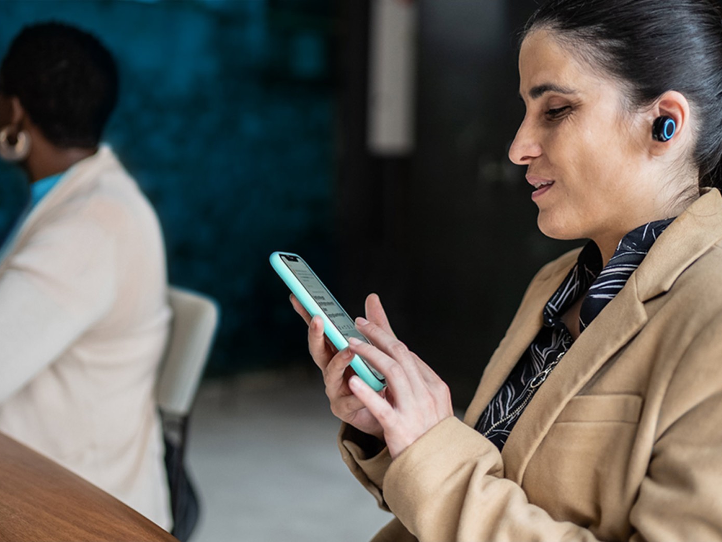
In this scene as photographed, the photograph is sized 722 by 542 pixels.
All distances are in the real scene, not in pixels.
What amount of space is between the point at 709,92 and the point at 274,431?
2979mm

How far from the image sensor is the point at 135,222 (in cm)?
160

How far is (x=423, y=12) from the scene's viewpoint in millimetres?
3679

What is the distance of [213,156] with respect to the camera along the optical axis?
4.02 metres

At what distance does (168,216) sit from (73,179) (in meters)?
2.30

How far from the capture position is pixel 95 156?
5.54ft

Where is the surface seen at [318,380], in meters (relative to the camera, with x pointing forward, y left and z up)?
(4.49, 0.23, -0.59)

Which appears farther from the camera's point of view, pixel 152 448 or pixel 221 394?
pixel 221 394

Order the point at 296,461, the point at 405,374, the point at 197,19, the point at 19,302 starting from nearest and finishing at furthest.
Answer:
the point at 405,374
the point at 19,302
the point at 296,461
the point at 197,19

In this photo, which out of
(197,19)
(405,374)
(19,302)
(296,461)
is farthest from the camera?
(197,19)

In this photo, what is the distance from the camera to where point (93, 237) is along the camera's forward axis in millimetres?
1509

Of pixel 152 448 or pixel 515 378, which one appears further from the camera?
pixel 152 448

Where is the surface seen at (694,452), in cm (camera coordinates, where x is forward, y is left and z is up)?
(69, -28, -15)

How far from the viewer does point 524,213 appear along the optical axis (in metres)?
3.38

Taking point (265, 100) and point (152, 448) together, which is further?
point (265, 100)

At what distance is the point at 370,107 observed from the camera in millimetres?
4376

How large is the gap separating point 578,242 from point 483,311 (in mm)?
693

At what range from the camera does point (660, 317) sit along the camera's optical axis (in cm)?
79

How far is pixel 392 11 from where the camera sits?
168 inches

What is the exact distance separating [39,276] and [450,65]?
2550mm

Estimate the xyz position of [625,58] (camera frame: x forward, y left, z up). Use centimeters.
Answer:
(88, -28, 22)

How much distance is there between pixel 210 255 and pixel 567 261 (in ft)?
10.1

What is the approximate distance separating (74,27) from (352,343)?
124cm
